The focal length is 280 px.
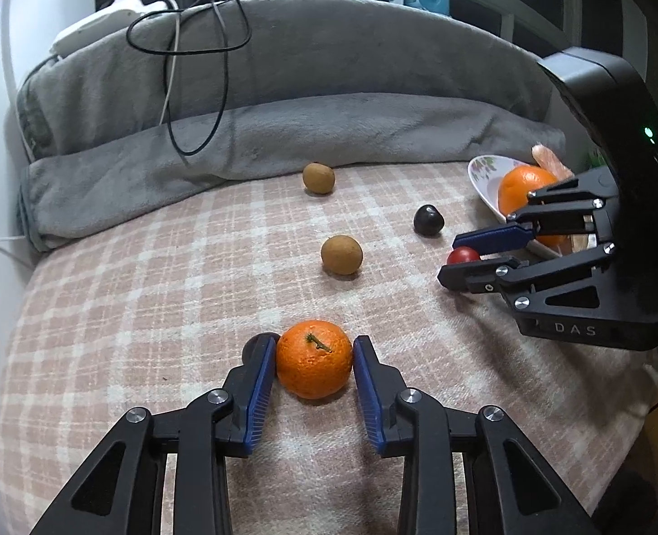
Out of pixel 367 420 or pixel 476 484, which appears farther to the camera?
pixel 367 420

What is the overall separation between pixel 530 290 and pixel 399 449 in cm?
9.6

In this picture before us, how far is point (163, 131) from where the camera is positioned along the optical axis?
224 mm

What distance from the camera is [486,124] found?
12.09 inches

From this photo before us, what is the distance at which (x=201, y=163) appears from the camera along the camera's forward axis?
23.3cm

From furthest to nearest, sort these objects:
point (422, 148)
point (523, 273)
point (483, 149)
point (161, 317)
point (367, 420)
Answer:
point (483, 149) > point (422, 148) > point (161, 317) > point (523, 273) > point (367, 420)

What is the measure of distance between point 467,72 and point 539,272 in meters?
0.341

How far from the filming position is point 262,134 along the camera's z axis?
9.42 inches

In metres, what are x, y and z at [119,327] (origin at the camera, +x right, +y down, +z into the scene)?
(-0.138, 0.039, 0.143)

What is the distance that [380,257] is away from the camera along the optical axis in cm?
19.3

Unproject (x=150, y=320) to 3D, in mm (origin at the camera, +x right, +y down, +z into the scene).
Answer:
(-113, 34, 149)

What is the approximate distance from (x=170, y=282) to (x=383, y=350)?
14.6 centimetres

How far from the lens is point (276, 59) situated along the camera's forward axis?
227 mm

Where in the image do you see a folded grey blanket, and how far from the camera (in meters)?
[274, 138], 0.244 meters

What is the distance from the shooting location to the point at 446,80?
0.288 metres

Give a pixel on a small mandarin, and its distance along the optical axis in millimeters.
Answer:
(313, 360), 109 millimeters

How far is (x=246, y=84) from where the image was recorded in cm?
23.9

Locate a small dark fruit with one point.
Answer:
(252, 344)

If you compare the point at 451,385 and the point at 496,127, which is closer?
the point at 451,385

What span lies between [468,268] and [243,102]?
269mm
